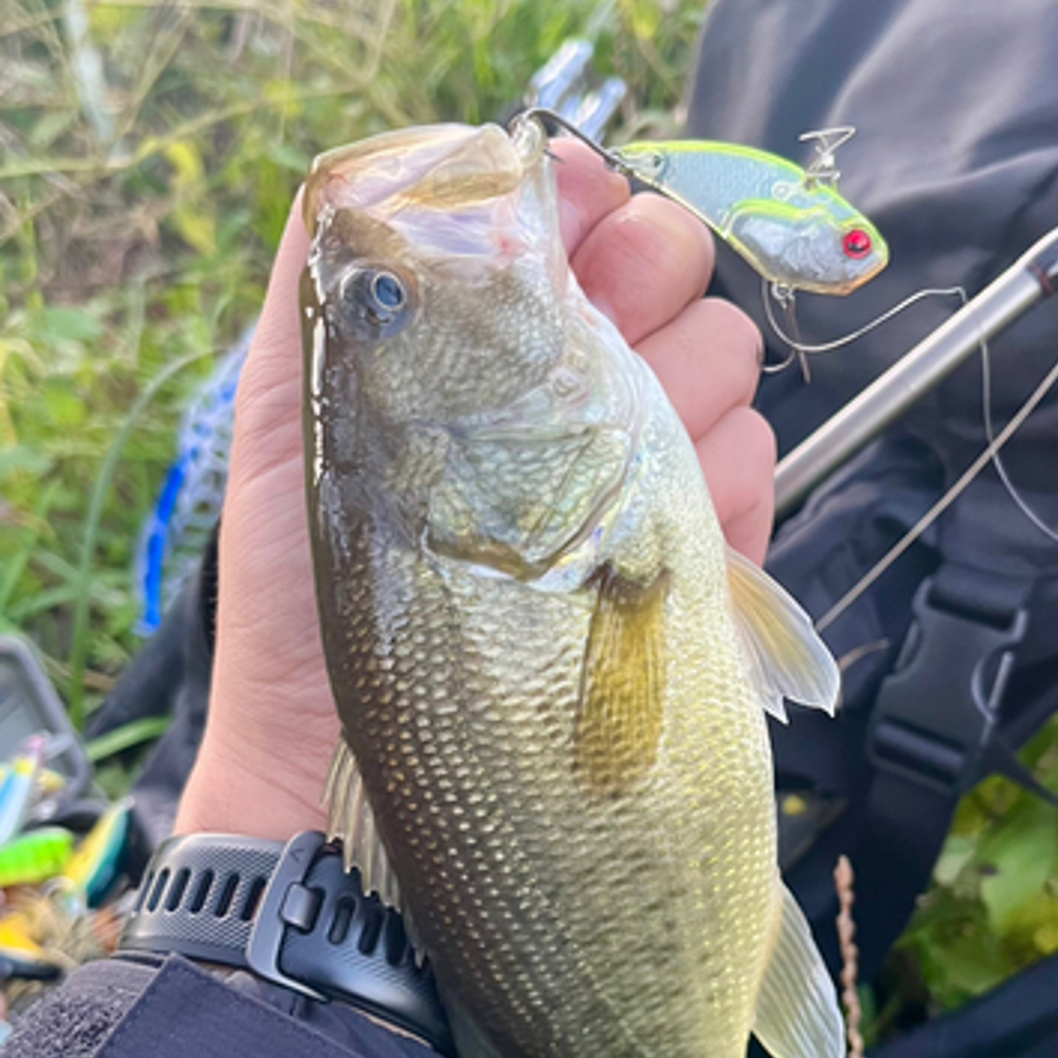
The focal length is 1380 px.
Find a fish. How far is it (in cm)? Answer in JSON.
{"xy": [551, 697], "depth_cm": 26.3}
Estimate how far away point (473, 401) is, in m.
0.26
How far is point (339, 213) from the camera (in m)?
0.26
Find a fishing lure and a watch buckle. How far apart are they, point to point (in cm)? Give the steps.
Fishing lure: pixel (100, 856), depth ≈ 42.9 cm
Watch buckle: pixel (276, 919), depth ≈ 28.8 cm
Gap across the image ≈ 8.8 cm
Depth gap = 42.9 - 28.8 = 14.1 cm
Straight-line distance = √(gap across the image² + depth gap²) = √(8.8² + 14.1²) = 16.6 cm
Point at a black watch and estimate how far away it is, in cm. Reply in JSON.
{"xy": [285, 925], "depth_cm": 28.9}
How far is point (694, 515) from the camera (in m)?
0.27
